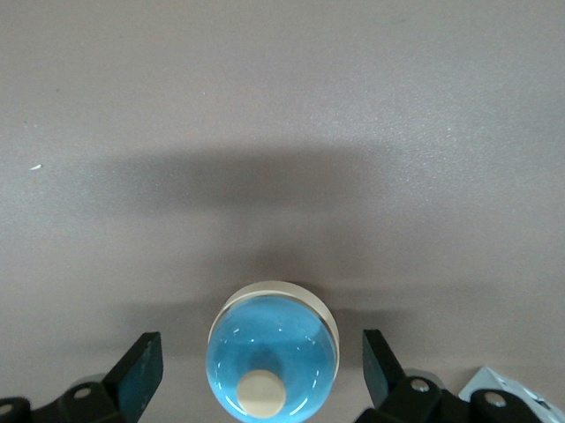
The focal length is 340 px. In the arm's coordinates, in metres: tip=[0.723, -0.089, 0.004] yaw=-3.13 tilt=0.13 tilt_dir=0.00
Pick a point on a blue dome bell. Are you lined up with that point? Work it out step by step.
Blue dome bell: pixel (272, 361)
Where the gripper would land: (262, 337)
Offset right in the image ≈ 0.010 m
Offset up in the image ≈ 0.006 m (measured in the arm's xy plane; from this camera angle, the point appears below the landing spot)
Image right, in the arm's axes = (cos(yaw), sin(yaw)) = (cos(-3.13), sin(-3.13)) = (-1.000, -0.012)
Image up, in the arm's axes = (-sin(yaw), cos(yaw)) = (0.012, -1.000)
Move = offset right × image right + offset up × image up = 0.010 × (-1.000, -0.012) + 0.006 × (0.012, -1.000) = (-0.010, -0.006) m
Goal = tip + move = (0.723, -0.089) + (-0.010, -0.006) = (0.713, -0.095) m
Length of the move = √((-0.010)² + (-0.006)²) = 0.012 m
Lined up (within 0.02 m)? 0.012 < 0.02, so yes
